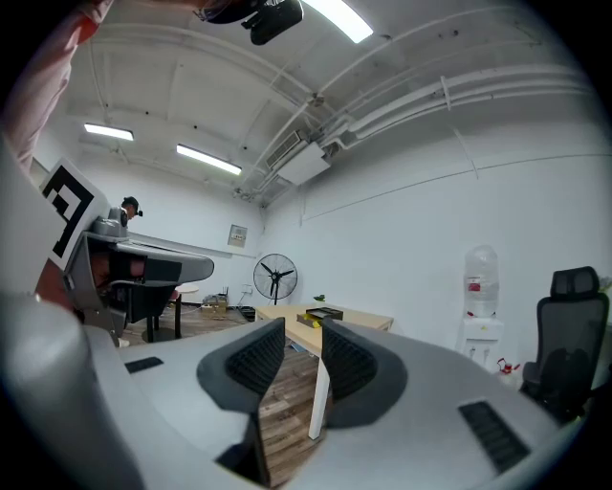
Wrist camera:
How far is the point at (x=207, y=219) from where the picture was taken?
300.3 cm

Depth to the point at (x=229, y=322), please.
238.3 cm

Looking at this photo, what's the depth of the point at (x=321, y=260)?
206.6 cm

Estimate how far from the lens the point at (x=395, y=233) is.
135.2 cm

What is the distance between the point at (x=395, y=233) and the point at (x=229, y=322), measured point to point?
302.9 cm

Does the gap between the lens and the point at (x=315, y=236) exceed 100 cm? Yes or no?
Yes

